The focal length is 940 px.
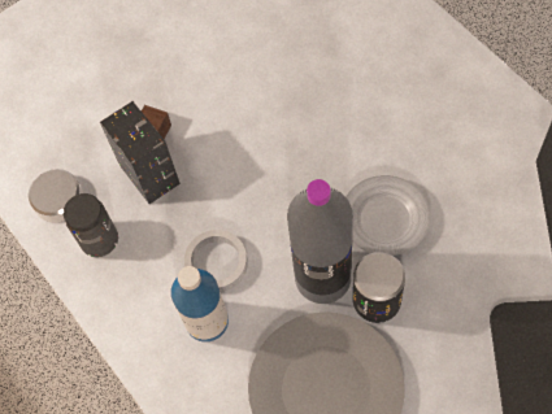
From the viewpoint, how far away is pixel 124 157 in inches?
56.97

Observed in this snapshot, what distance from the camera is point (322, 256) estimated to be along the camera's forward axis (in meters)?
1.277

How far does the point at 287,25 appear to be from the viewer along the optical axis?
1677 mm

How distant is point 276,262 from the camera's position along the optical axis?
148.7cm

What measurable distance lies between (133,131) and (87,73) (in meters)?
0.282

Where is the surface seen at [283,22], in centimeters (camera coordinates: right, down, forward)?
(1.4, -32.9, 168.0)

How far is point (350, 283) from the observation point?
1.455m

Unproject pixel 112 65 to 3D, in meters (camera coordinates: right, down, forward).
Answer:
(-0.290, -0.251, 1.665)

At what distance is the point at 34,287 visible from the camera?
232.2 centimetres

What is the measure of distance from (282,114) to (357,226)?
245mm

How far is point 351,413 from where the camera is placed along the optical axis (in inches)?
54.19

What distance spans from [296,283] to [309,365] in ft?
0.413

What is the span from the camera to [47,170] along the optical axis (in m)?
1.547
